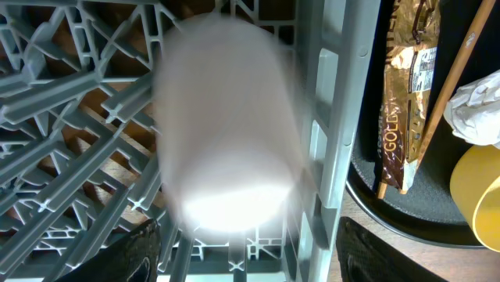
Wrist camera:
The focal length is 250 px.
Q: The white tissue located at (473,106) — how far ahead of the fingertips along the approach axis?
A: Approximately 104mm.
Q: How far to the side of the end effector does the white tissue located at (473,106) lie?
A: 162mm to the right, roughly.
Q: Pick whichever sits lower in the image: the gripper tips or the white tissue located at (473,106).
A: The gripper tips are lower in the image.
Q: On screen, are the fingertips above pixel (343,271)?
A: Yes.
